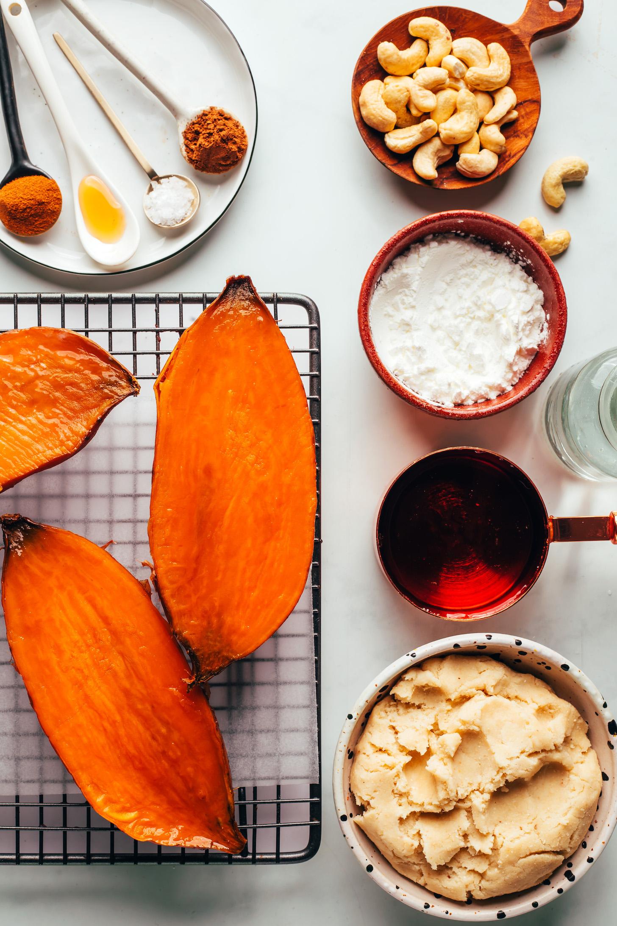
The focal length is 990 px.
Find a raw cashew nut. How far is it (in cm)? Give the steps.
Location: (461, 119)
Edges: (451, 143), (473, 94)
Span in pixels = √((473 − 451)² + (143 − 94)²) = 54 px
Real span ≈ 2.8 cm
Depth = focal length × real span ÷ span in pixels = 990 × 2.8 ÷ 54 = 51.3 cm
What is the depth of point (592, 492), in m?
0.533
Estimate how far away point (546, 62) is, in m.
0.541
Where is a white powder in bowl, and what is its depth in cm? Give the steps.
Location: (456, 319)
Edges: (375, 290), (537, 347)
Span in pixels = √((537 − 375)² + (347 − 290)²) = 172 px
Real span ≈ 8.8 cm
Depth = focal length × real span ÷ span in pixels = 990 × 8.8 ÷ 172 = 50.7 cm
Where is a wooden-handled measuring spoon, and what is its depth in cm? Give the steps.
Location: (129, 138)
Edges: (54, 32), (189, 221)
Span in pixels = √((189 − 54)² + (221 − 32)²) = 232 px
Real span ≈ 12.3 cm
Depth = focal length × real span ÷ span in pixels = 990 × 12.3 ÷ 232 = 52.5 cm
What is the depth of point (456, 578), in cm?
50.7
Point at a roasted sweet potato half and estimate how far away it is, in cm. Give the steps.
Location: (232, 482)
Edges: (218, 671), (238, 277)
Span in pixels = √((238 − 218)² + (671 − 277)²) = 395 px
Real span ≈ 17.7 cm
Depth = focal length × real span ÷ span in pixels = 990 × 17.7 ÷ 395 = 44.4 cm
